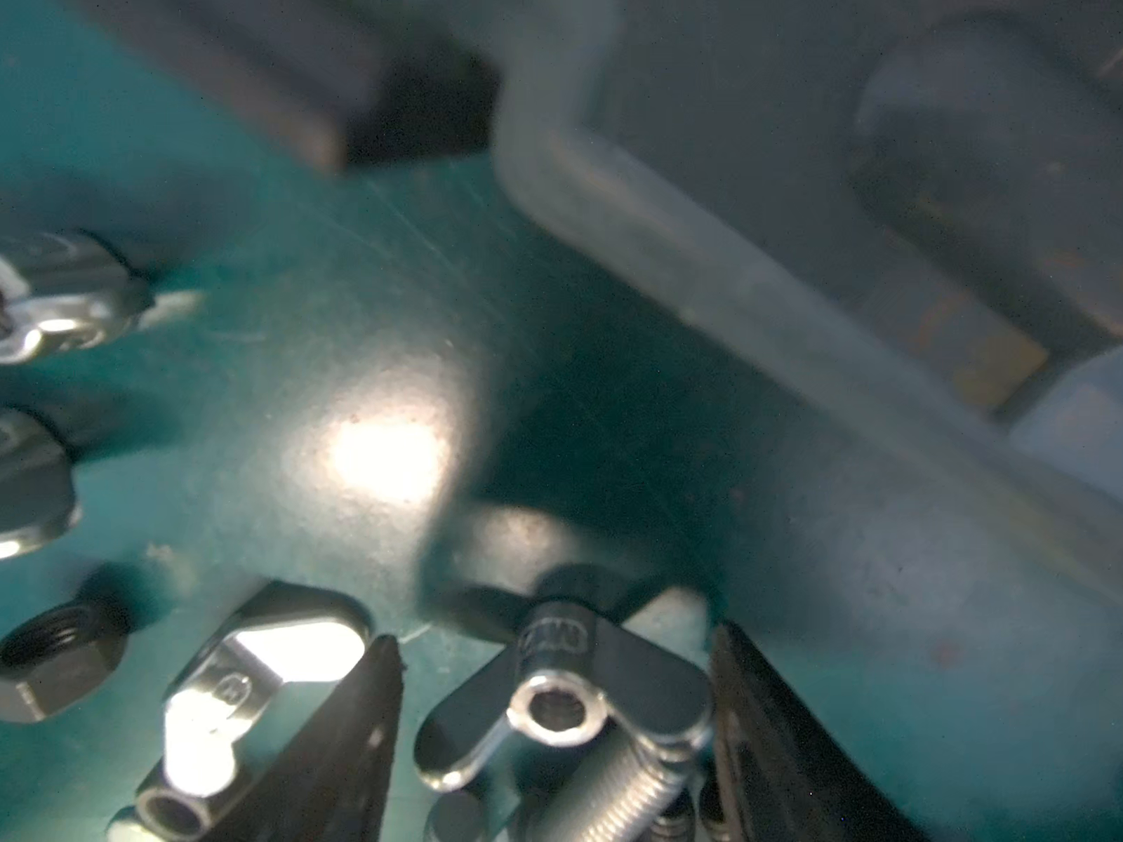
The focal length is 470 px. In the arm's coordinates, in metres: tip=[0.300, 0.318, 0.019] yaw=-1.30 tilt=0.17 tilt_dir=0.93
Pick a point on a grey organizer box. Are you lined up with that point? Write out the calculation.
Grey organizer box: at (811, 307)
Spot straight below the gripper: (538, 673)
Error right in the picture ≈ 0.042 m
Error up in the picture ≈ 0.068 m
Picture right, in the arm's axes = (cos(yaw), sin(yaw)) = (cos(-1.30), sin(-1.30)) = (0.267, -0.964)
Picture up, in the arm's axes = (-sin(yaw), cos(yaw)) = (0.964, 0.267)
Move = error right × picture right + error up × picture up = 0.042 × (0.267, -0.964) + 0.068 × (0.964, 0.267) = (0.077, -0.022) m
Goal = tip + move = (0.300, 0.318) + (0.077, -0.022) = (0.377, 0.296) m
Distance to move = √(0.077² + (-0.022)²) = 0.080 m
Lined up (within 0.02 m)? 0.080 ≥ 0.02, so no
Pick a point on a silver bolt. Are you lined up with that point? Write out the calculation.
Silver bolt: at (616, 802)
Spot straight below the gripper: (538, 673)
Error right in the picture ≈ 0.016 m
Error up in the picture ≈ -0.020 m
Picture right, in the arm's axes = (cos(yaw), sin(yaw)) = (cos(-1.30), sin(-1.30)) = (0.267, -0.964)
Picture up, in the arm's axes = (-sin(yaw), cos(yaw)) = (0.964, 0.267)
Move = error right × picture right + error up × picture up = 0.016 × (0.267, -0.964) + (-0.020) × (0.964, 0.267) = (-0.015, -0.021) m
Goal = tip + move = (0.300, 0.318) + (-0.015, -0.021) = (0.285, 0.297) m
Distance to move = √((-0.015)² + (-0.021)²) = 0.026 m
Lined up (within 0.02 m)? 0.026 ≥ 0.02, so no
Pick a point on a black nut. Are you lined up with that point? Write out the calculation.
Black nut: at (48, 673)
Spot straight below the gripper: (538, 673)
Error right in the picture ≈ -0.104 m
Error up in the picture ≈ -0.003 m
Picture right, in the arm's axes = (cos(yaw), sin(yaw)) = (cos(-1.30), sin(-1.30)) = (0.267, -0.964)
Picture up, in the arm's axes = (-sin(yaw), cos(yaw)) = (0.964, 0.267)
Move = error right × picture right + error up × picture up = -0.104 × (0.267, -0.964) + (-0.003) × (0.964, 0.267) = (-0.031, 0.099) m
Goal = tip + move = (0.300, 0.318) + (-0.031, 0.099) = (0.269, 0.417) m
Distance to move = √((-0.031)² + 0.099²) = 0.104 m
Lined up (within 0.02 m)? 0.104 ≥ 0.02, so no
